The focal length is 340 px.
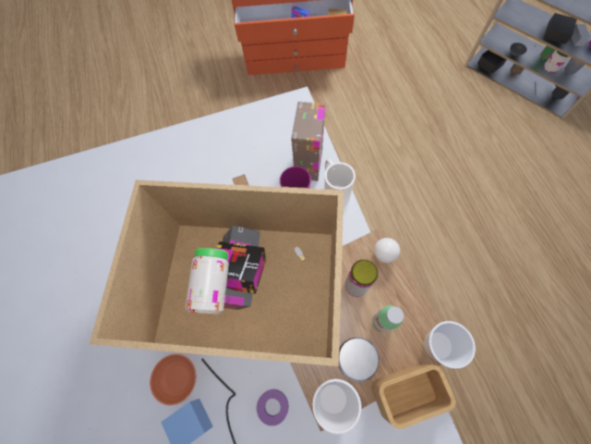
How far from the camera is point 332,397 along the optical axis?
2.295ft

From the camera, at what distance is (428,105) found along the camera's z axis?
6.448 feet

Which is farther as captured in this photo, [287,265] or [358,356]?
[287,265]

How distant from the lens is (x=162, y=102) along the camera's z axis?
2.060 m

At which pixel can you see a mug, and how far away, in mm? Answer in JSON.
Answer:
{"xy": [339, 178], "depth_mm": 845}

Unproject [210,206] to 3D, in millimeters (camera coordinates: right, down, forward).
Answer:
(-182, -32, 728)

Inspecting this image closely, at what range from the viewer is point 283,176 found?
2.600 feet

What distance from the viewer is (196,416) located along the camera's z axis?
64.6cm

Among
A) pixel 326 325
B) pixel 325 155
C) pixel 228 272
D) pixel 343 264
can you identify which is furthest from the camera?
pixel 325 155

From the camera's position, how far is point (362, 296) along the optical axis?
0.775 metres

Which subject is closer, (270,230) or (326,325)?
(326,325)

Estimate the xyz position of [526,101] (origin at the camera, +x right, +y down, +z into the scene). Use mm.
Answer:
(1317, -686, 1947)

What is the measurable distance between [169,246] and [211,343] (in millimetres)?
243

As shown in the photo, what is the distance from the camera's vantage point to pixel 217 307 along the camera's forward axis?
0.603m

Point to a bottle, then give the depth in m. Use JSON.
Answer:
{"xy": [388, 318], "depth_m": 0.638}

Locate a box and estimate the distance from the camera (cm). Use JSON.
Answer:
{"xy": [308, 137], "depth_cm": 72.7}

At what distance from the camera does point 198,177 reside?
909mm

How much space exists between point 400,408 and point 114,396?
1.953 ft

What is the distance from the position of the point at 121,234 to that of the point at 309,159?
0.425m

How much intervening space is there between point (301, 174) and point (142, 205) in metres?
0.350
